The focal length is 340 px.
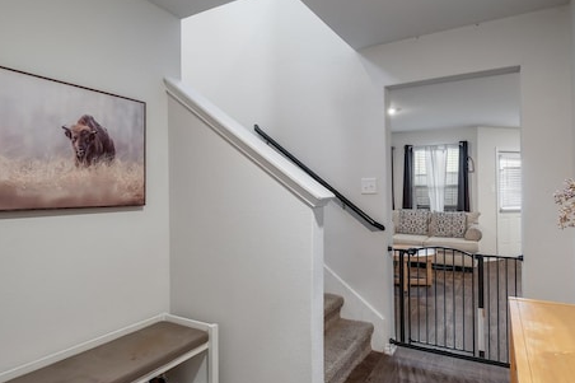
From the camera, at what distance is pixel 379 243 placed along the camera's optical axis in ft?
8.61

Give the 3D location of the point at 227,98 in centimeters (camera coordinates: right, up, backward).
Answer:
(-59, 91, -339)

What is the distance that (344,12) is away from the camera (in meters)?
2.19

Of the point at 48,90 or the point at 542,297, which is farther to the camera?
the point at 542,297

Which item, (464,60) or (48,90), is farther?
(464,60)

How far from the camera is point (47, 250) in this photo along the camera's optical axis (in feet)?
5.28

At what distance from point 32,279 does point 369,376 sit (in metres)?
2.03

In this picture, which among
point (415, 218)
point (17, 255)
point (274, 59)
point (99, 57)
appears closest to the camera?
point (17, 255)

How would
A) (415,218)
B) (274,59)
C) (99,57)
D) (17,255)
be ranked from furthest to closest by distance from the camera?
(415,218)
(274,59)
(99,57)
(17,255)

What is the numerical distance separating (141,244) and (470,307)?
3352 mm

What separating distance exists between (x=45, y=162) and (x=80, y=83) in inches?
17.5

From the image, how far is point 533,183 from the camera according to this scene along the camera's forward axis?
2157 mm

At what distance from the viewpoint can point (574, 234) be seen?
2023 millimetres

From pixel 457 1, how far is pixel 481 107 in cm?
332

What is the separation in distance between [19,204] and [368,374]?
87.6 inches

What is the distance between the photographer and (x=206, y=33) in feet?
11.6

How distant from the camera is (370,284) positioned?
266 centimetres

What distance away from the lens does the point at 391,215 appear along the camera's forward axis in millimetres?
2731

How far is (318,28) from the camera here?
9.47 ft

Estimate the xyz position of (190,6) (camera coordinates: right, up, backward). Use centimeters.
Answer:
(-61, 115, -218)

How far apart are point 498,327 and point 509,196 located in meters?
4.41

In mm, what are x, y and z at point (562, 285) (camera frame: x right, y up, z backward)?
(1726, -591, -2068)

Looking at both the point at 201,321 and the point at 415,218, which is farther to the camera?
the point at 415,218
